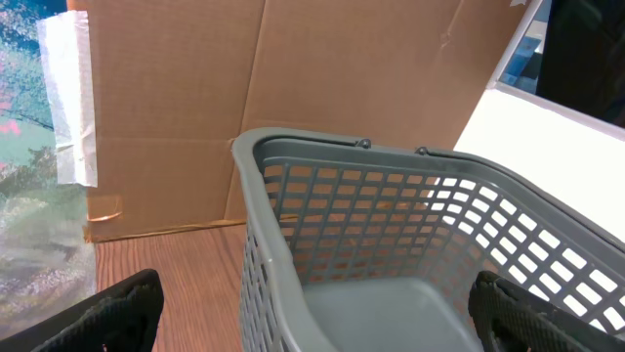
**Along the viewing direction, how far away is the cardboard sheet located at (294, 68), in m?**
~0.489 metres

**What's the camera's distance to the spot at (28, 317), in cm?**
~39.3 centimetres

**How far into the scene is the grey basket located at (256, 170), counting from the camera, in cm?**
~26.3 centimetres

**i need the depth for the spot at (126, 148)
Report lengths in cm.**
~44.5 centimetres

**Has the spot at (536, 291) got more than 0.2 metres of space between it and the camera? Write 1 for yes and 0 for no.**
1

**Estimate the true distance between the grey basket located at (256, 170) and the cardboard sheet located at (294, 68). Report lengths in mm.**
~278 millimetres

